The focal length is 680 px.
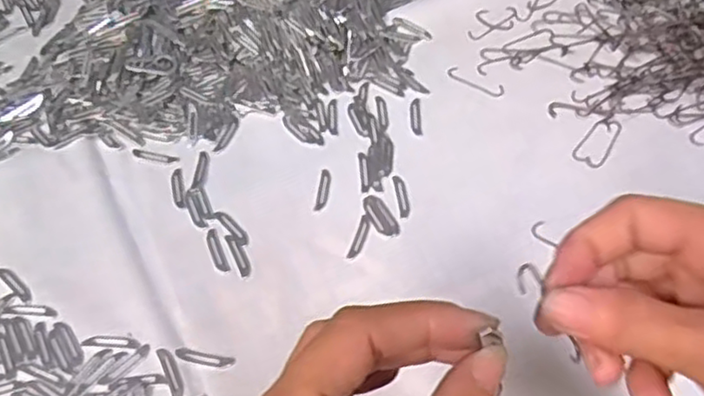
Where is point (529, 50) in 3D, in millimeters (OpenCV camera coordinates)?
(131, -109, 498)

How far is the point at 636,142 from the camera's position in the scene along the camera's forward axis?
0.453 metres

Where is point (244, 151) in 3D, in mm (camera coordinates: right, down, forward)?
(-74, -32, 468)

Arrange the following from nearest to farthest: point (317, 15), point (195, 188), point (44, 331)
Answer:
point (44, 331) < point (195, 188) < point (317, 15)

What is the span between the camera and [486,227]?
42.5 cm

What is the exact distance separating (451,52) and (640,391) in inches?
12.99

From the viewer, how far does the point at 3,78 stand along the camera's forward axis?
0.507 m

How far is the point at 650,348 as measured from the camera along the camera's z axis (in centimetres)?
20.7

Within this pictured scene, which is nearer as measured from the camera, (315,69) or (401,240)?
(401,240)

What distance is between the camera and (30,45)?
0.524 m

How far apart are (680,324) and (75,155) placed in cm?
40.1

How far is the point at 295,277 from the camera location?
1.372 ft

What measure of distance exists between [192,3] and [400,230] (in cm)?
24.0

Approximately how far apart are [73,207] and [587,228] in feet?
1.133

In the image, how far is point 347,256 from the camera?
1.387 ft

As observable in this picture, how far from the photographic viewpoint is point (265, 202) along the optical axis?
0.446 metres

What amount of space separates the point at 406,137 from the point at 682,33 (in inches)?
8.54

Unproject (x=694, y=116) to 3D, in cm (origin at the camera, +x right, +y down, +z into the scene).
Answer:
(23.2, -5.5, 45.8)

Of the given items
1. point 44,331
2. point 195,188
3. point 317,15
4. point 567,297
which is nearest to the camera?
point 567,297

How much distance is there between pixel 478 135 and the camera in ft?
1.514

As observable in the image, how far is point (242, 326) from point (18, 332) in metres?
0.135

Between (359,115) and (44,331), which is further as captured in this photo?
(359,115)
